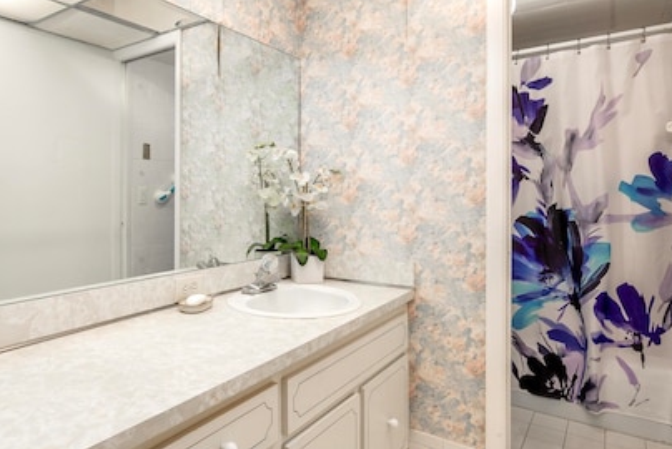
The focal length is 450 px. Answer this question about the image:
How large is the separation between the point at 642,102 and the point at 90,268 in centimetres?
264

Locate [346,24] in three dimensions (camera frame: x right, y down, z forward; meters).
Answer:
(0.04, -0.95, 2.06)

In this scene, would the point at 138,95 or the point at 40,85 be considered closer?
the point at 40,85

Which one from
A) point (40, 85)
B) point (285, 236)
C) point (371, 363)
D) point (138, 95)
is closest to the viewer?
point (40, 85)

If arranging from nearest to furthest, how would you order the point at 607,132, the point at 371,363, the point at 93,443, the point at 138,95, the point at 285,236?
1. the point at 93,443
2. the point at 138,95
3. the point at 371,363
4. the point at 285,236
5. the point at 607,132

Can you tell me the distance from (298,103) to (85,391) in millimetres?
1661

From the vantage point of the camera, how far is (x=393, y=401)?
5.97 ft

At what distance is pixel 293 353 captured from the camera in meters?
1.17

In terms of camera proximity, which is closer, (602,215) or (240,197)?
(240,197)

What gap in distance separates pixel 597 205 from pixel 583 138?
0.36 metres

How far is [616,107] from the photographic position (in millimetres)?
2475

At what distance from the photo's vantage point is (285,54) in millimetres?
2097

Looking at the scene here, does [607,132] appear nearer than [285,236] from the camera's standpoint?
No

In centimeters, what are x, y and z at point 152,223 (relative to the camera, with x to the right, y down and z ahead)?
(-64, 0, 148)

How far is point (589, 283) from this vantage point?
258 centimetres

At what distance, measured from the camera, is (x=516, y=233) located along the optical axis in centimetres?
269

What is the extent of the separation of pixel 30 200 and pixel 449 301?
5.08 feet

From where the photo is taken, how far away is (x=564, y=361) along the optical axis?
2.65 metres

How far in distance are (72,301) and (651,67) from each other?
9.10ft

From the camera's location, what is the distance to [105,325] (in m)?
1.30

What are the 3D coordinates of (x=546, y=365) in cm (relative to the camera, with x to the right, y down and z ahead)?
(112, 76, 270)

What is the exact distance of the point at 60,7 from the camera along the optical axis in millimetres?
1166

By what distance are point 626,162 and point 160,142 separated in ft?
7.53
